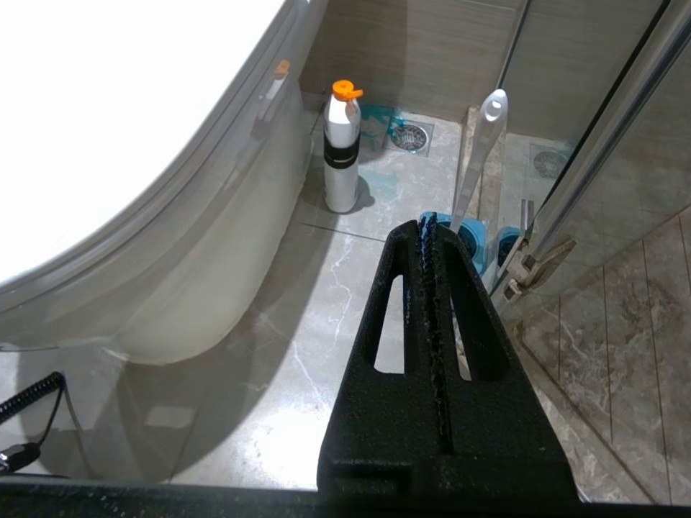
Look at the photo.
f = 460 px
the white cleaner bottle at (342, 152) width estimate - 5.4 centimetres
